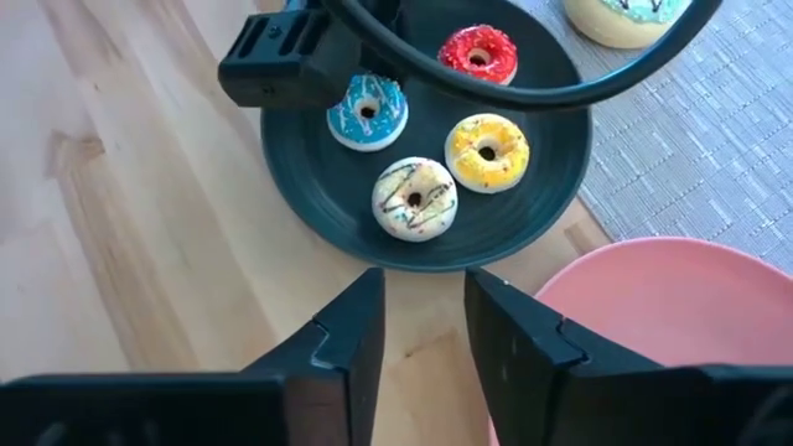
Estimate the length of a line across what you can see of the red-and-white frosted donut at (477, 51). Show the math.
Actual span ≈ 4.6 cm
Opposite edges: (449, 39), (517, 64)
Span in pixels = √((517 - 449)² + (64 - 39)²) = 72 px
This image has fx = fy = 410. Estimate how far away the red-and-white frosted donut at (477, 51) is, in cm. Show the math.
Distance = focal length · actual span / span in pixels = 410 · 4.6 / 72 = 26.2 cm
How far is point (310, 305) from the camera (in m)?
0.232
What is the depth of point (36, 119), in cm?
26.4
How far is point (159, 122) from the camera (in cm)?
26.5
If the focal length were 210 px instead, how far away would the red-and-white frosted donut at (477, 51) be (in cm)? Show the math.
Distance = focal length · actual span / span in pixels = 210 · 4.6 / 72 = 13.4 cm
